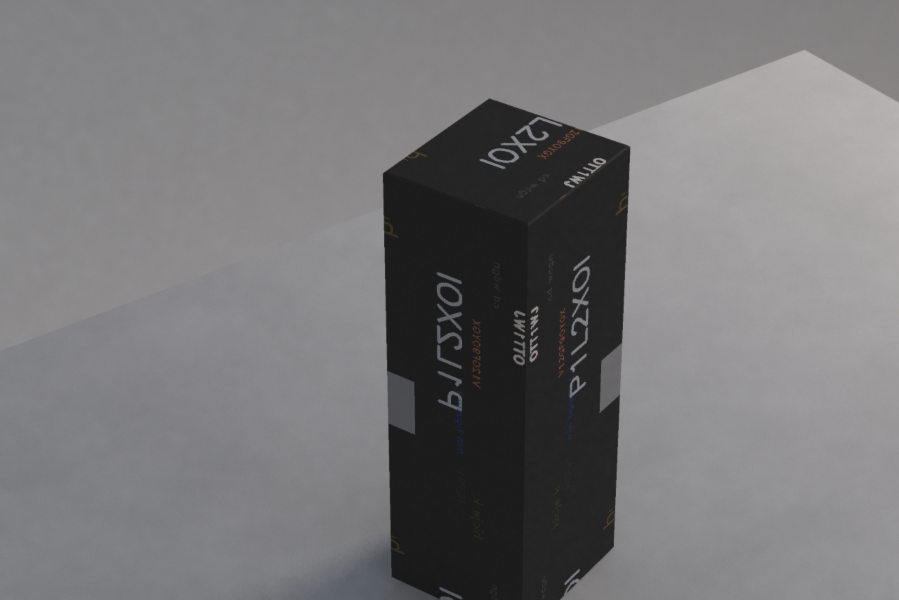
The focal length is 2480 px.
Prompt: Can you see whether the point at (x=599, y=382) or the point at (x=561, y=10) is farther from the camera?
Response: the point at (x=561, y=10)

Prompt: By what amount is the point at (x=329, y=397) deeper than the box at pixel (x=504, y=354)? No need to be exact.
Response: 22cm

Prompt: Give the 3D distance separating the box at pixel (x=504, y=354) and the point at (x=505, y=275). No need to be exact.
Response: 4cm

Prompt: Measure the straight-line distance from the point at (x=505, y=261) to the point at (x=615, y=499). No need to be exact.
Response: 18cm

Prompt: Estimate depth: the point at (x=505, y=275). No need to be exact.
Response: 96cm

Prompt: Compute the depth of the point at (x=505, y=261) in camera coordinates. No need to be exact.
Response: 95cm

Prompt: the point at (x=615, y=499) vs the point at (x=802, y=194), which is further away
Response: the point at (x=802, y=194)

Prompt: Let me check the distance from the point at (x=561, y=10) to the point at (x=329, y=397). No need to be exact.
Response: 193cm

